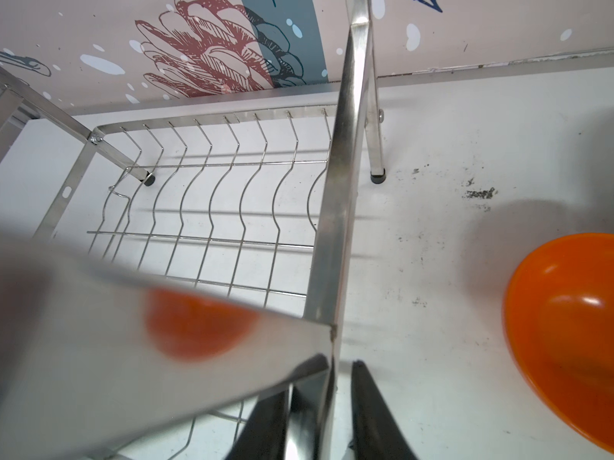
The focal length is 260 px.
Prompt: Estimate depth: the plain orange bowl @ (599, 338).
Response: 16.5 cm.

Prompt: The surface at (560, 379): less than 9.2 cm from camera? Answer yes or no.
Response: No.

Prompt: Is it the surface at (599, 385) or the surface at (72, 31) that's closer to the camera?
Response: The surface at (599, 385).

